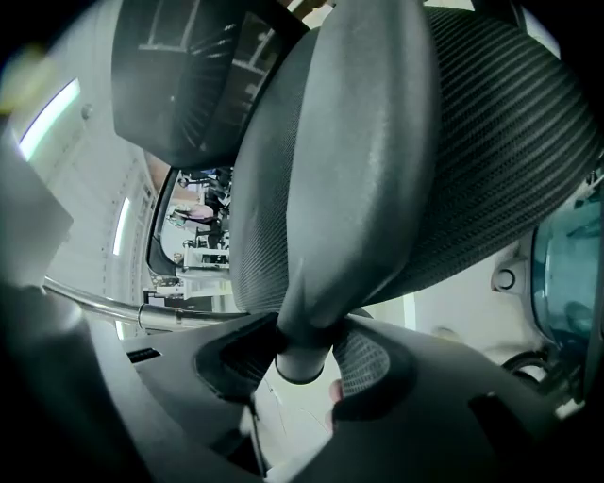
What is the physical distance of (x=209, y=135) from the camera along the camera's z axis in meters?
0.286

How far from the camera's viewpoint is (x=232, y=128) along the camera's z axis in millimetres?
300

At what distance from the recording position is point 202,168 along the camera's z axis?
14.31 inches

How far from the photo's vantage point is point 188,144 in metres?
0.283

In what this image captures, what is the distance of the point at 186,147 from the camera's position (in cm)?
28.6

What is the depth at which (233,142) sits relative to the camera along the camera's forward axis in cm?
33.9

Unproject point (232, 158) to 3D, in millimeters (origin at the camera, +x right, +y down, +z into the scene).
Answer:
(-233, -277, 384)

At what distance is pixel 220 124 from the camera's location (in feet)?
0.903

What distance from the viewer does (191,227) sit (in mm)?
1742

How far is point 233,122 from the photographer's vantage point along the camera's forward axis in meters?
0.284
